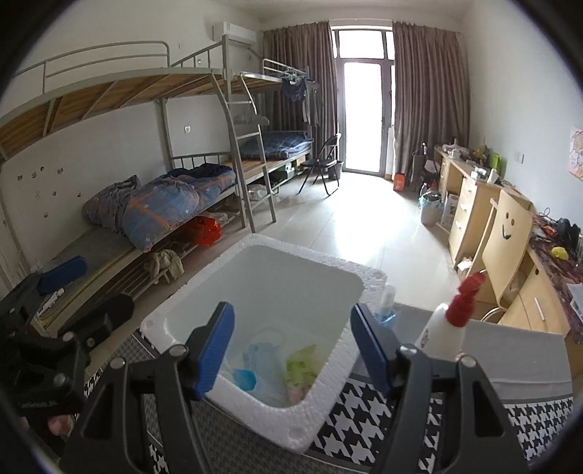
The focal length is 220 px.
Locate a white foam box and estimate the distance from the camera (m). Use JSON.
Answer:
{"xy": [368, 279], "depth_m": 0.203}

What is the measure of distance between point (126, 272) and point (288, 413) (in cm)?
184.7

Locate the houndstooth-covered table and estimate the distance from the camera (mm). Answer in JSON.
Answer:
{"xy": [361, 419], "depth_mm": 214}

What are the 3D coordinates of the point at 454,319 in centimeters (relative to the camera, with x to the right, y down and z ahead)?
(15.2, 6.6, 16.0)

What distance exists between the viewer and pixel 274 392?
0.241 meters

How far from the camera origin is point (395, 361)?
69 mm

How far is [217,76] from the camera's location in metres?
1.340

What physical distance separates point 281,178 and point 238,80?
1558mm

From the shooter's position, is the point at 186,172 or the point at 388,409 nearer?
the point at 388,409

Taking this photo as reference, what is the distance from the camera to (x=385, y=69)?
7.869ft

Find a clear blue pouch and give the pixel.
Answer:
[259,356]

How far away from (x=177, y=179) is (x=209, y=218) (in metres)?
0.540

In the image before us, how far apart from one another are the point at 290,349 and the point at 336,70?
3776mm

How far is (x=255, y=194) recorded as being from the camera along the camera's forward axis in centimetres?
218.0

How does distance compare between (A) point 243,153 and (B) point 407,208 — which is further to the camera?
(A) point 243,153

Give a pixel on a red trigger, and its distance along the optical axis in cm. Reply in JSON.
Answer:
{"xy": [461, 307], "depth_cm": 15.5}

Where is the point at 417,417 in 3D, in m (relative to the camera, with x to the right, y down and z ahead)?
(0.035, 0.047, 0.041)

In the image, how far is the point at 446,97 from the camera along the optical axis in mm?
2109

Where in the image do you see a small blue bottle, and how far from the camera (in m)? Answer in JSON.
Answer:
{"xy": [386, 306], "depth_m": 0.243}

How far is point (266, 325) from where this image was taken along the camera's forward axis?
309 mm

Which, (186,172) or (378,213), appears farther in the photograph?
(378,213)

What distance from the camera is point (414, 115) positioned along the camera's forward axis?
250.0 centimetres
